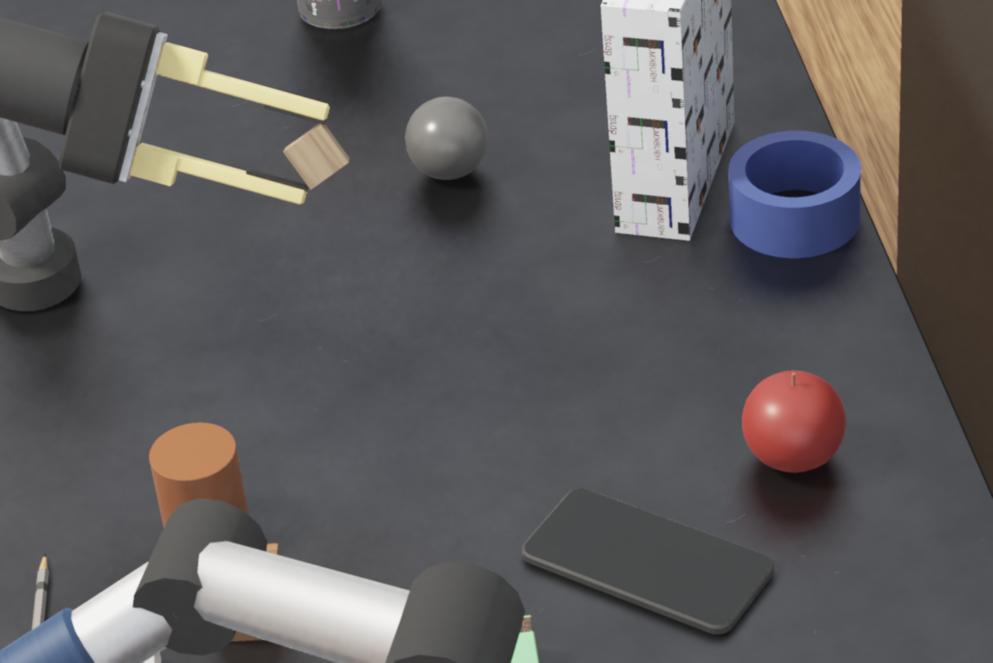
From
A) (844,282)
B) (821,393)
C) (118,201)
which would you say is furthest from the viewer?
(118,201)

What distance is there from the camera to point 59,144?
7.386 ft

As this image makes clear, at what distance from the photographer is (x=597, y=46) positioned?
2.303 m

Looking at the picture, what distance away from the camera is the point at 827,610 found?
1755mm

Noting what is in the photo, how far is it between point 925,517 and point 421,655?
25.48 inches

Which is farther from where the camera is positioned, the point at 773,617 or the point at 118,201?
the point at 118,201

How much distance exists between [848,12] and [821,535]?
182.2cm

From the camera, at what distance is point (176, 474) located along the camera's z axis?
1805 mm

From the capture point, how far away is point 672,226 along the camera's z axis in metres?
2.073

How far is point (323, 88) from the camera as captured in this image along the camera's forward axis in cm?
228.7

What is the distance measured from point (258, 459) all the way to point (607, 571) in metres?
0.285

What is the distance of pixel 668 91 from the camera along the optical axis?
6.543 feet

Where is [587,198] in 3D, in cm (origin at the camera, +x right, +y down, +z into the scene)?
(7.3, -10.6, 213.3)

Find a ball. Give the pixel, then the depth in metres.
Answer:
(446, 138), 2.121 metres

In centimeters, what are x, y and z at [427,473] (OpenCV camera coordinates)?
(-4.9, 10.0, 189.2)

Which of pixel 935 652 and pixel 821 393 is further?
pixel 821 393

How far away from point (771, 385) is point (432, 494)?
0.249 meters

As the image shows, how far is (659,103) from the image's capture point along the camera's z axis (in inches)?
78.88

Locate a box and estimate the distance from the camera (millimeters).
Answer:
[666, 109], 2005 millimeters
